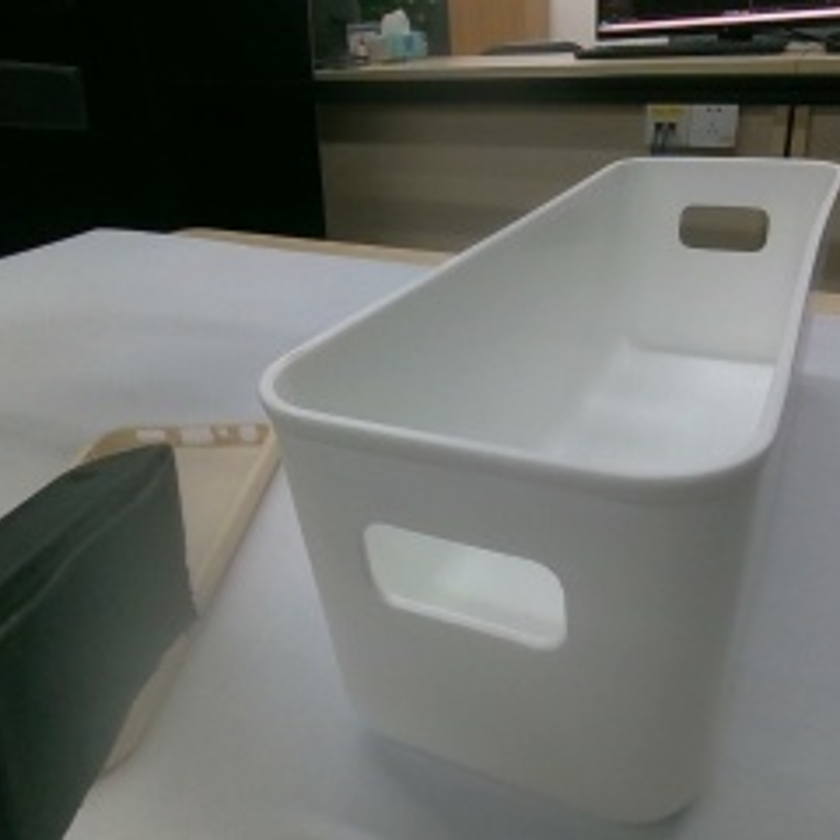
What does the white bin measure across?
I'd estimate 0.093 meters.
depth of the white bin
It's 0.290 meters away.
